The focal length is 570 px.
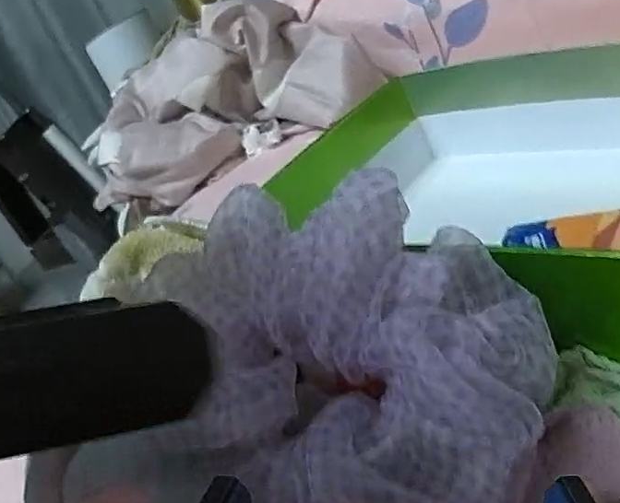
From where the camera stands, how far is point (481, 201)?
13.07 inches

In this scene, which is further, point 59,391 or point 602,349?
point 602,349

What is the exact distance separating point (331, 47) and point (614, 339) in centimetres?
47.2

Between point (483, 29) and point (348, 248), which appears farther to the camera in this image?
point (483, 29)

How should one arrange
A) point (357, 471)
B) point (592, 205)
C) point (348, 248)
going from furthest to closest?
1. point (592, 205)
2. point (348, 248)
3. point (357, 471)

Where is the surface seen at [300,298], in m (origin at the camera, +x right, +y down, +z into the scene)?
(-0.003, 0.012, 0.147)

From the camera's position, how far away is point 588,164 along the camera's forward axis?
12.29 inches

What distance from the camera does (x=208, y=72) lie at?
58.7 centimetres

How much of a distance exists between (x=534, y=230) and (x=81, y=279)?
2082mm

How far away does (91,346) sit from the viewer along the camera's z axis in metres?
0.078

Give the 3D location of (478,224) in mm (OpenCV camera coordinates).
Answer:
(94, -17, 312)

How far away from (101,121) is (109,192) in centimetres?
98.9

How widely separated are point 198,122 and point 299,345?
1.653 ft

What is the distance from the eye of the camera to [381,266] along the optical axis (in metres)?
0.142

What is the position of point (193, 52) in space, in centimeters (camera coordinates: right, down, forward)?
(-13.1, -21.8, 58.8)

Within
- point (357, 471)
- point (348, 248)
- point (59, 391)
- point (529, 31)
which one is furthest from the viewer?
point (529, 31)

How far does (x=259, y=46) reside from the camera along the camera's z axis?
58.4 centimetres

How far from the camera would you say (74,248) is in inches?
78.50

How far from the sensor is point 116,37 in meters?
1.099

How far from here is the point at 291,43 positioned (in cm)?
59.3

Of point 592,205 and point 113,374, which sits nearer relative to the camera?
point 113,374

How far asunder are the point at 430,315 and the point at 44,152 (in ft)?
4.391

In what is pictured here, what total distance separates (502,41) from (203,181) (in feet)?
1.134
